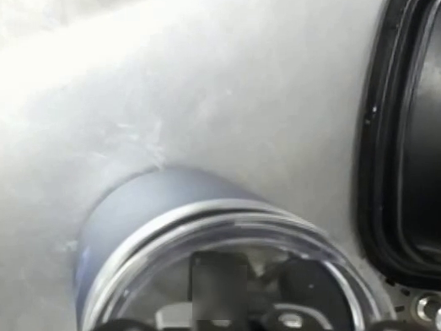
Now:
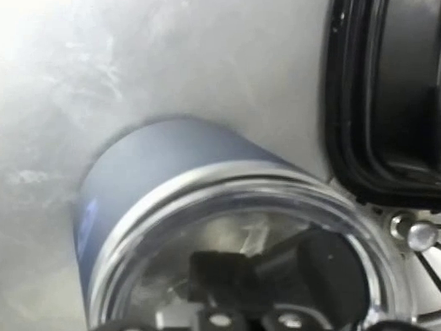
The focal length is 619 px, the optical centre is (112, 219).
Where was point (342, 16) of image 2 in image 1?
[374, 109]
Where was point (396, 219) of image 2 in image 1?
[423, 300]
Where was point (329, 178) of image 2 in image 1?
[360, 258]
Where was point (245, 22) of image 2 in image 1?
[284, 110]
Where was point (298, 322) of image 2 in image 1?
on the gripper
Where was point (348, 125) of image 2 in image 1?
[380, 208]
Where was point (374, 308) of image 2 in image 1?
out of view
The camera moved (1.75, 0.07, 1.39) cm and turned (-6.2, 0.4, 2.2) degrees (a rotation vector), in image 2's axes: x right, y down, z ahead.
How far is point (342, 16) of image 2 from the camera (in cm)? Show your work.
Same point in image 1: (374, 109)
Lens distortion: small
With the camera's turn undone = (374, 109) rotated by (6.2, -0.4, -2.2) degrees = (370, 28)
Shift in x = 370 - 342 = 28 px
Pixels from centre = 370 - 112 = 258 px
Depth = (focal length * move right - pixels from centre * move ahead) / shift = (619 * 1.75 - 258 * 1.39) / 28 = (1083.25 - 358.62) / 28 = 724.63 / 28 = 25.9 cm
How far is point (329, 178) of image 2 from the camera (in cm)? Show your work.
Same point in image 1: (360, 258)
Lens distortion: small
With the camera's turn undone = (360, 258) rotated by (6.2, -0.4, -2.2) degrees = (355, 182)
Shift in x = 355 - 329 = 26 px
Pixels from centre = 355 - 112 = 243 px
Depth = (focal length * move right - pixels from centre * move ahead) / shift = (619 * 1.75 - 243 * 1.39) / 26 = (1083.25 - 337.77) / 26 = 745.48 / 26 = 28.7 cm
